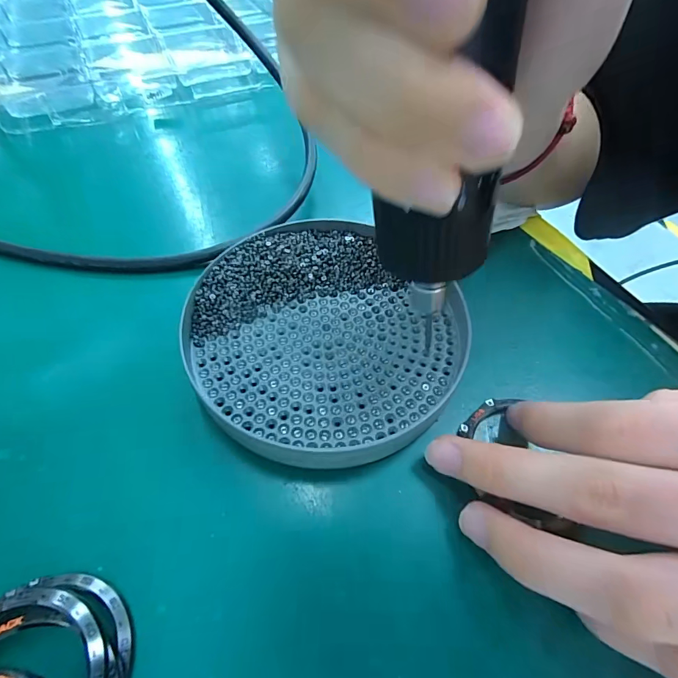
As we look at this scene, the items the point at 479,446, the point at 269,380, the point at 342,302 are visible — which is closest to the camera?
the point at 479,446

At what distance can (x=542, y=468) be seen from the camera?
11.4 cm

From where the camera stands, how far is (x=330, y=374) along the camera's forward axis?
0.512ft

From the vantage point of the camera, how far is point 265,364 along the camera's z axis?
0.158 metres

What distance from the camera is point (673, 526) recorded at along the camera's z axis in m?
0.095

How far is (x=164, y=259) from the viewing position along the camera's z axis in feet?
0.634

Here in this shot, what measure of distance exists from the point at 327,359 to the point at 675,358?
0.152 m

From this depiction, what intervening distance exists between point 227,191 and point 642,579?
0.376m

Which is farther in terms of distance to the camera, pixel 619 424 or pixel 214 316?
pixel 214 316

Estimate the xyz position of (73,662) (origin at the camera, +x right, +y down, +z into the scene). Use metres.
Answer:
(-0.072, 0.088, 0.107)

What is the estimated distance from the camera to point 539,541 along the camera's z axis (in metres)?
0.107

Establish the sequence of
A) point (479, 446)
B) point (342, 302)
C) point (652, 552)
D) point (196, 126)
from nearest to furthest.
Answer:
point (652, 552), point (479, 446), point (342, 302), point (196, 126)

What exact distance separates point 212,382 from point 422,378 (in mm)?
82

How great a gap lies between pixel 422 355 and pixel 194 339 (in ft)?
0.309

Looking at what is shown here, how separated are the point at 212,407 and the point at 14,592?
7.3cm

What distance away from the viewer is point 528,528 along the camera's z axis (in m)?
0.113

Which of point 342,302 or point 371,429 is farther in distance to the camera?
point 342,302

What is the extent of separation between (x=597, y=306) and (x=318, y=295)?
13.4 centimetres

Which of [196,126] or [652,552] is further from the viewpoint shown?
[196,126]

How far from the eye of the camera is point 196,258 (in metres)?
0.196

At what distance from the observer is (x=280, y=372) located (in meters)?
0.157

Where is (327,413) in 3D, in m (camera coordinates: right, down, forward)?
(-0.004, 0.028, 0.147)

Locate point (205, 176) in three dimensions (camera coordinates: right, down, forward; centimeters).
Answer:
(-11.7, -14.3, 34.7)
